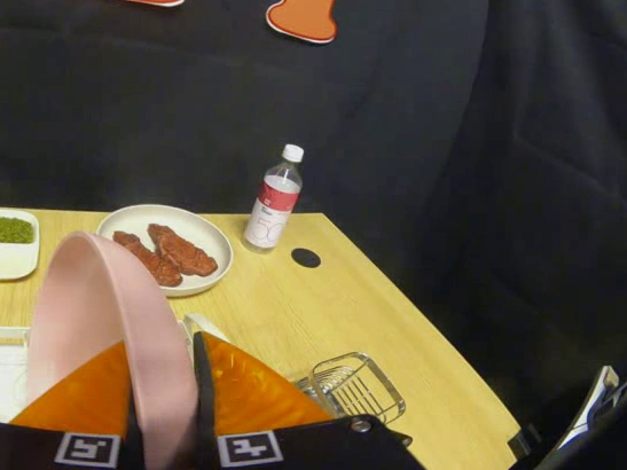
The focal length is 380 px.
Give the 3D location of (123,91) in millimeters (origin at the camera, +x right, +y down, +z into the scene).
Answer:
(-289, -262, 494)

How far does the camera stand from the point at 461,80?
0.806 metres

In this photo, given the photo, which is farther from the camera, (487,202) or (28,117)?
(487,202)

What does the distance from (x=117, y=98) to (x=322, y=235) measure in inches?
18.70

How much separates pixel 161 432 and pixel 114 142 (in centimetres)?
59.4

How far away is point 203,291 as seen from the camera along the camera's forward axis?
1.556ft

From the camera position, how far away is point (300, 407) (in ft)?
0.332

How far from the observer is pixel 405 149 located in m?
0.867

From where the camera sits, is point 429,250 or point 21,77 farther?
point 429,250

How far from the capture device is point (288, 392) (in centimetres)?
11.0

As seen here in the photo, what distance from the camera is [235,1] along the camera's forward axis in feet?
1.609

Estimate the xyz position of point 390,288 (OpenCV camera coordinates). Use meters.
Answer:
(0.141, 0.107, 0.652)

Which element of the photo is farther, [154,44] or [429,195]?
[429,195]

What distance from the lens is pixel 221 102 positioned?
599 millimetres

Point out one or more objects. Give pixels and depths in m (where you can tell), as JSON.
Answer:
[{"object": "wooden table", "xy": [365, 315], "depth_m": 0.555}, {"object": "pink plate", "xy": [100, 315]}, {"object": "water bottle", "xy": [274, 195]}, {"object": "small wire basket", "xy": [358, 384]}]

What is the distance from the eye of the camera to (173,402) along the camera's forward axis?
97mm

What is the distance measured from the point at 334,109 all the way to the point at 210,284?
1.590 ft

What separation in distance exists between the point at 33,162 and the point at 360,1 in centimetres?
71.0
